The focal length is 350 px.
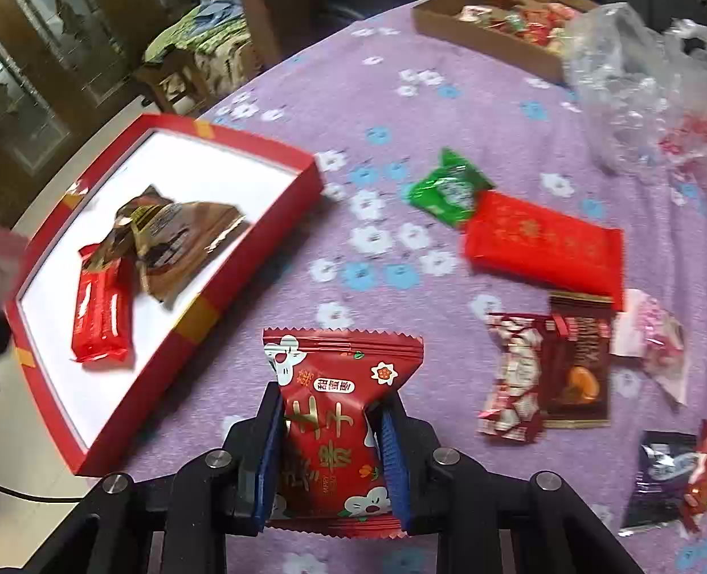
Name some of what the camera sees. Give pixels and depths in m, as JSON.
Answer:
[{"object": "red flowered snack packet", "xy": [331, 422], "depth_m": 0.093}, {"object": "tray", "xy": [262, 245], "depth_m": 0.211}, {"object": "green packet", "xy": [448, 188], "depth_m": 0.216}, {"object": "red pack", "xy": [544, 245], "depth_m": 0.187}]

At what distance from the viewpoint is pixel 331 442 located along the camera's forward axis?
9.1cm

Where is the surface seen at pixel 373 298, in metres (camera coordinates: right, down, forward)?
(0.012, 0.007, 0.206)

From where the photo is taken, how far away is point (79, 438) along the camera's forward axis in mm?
175

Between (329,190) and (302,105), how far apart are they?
12.0 centimetres

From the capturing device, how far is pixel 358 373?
0.323 feet

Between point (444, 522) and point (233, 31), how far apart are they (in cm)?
195.2

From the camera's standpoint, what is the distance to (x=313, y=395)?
9.8 centimetres

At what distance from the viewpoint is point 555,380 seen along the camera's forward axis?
0.161 metres

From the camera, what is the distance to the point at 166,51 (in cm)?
128.6

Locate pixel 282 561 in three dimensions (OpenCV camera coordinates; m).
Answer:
(-0.035, 0.146, 0.142)

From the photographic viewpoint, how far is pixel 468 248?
0.197 meters

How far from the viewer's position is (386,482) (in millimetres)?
88

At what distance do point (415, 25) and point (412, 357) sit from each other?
430 mm

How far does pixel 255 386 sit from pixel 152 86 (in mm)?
1752

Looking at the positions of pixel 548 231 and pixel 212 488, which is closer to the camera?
pixel 212 488

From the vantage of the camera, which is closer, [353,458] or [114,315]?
[353,458]

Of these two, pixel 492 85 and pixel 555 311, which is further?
pixel 492 85
